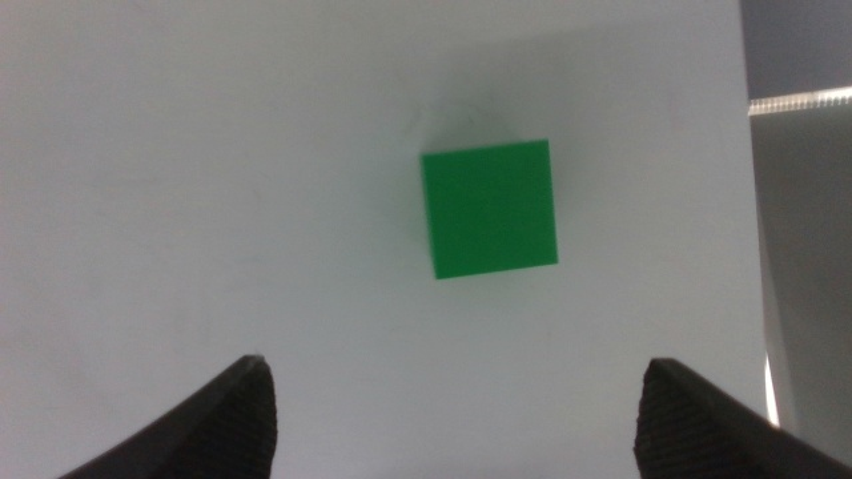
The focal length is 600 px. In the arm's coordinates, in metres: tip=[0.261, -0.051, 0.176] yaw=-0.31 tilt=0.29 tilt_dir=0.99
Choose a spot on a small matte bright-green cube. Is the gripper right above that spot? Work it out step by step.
Small matte bright-green cube: pixel (486, 184)
Going straight down, the gripper lands at: (410, 287)
Offset right in the image ≈ 0.026 m
Offset up in the image ≈ 0.047 m
Image right, in the arm's axes = (cos(yaw), sin(yaw)) = (cos(-0.31), sin(-0.31)) = (0.952, -0.305)
Image up, in the arm's axes = (-sin(yaw), cos(yaw)) = (0.305, 0.952)
Move = offset right · image right + offset up · image up = 0.026 · (0.952, -0.305) + 0.047 · (0.305, 0.952) = (0.039, 0.037) m
Goal = tip + move = (0.261, -0.051) + (0.039, 0.037) = (0.300, -0.014) m
Distance to move = √(0.039² + 0.037²) = 0.054 m
Lined up (within 0.02 m)? 0.054 ≥ 0.02, so no
